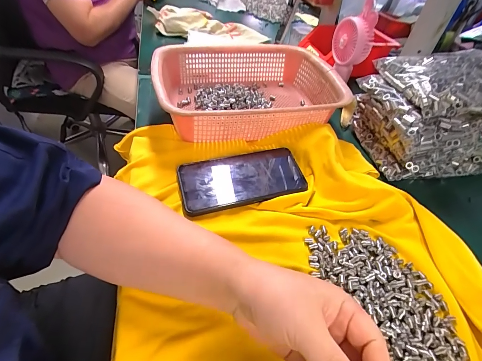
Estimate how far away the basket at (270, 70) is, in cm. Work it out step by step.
Edge pixels: (155, 92), (351, 92)
True span across the line of sight ~ 33.0 cm
Apparent span = 351 - 155 = 196 px
Focal length ~ 270 px
Distance = focal length * true span / apparent span = 270 * 33.0 / 196 = 45.5 cm
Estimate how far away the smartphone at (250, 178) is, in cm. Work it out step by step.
Edge pixels: (180, 192), (300, 168)
True span across the line of sight ~ 16.1 cm
Apparent span = sqrt((300 - 180)**2 + (192 - 168)**2) = 122 px
Distance = focal length * true span / apparent span = 270 * 16.1 / 122 = 35.6 cm
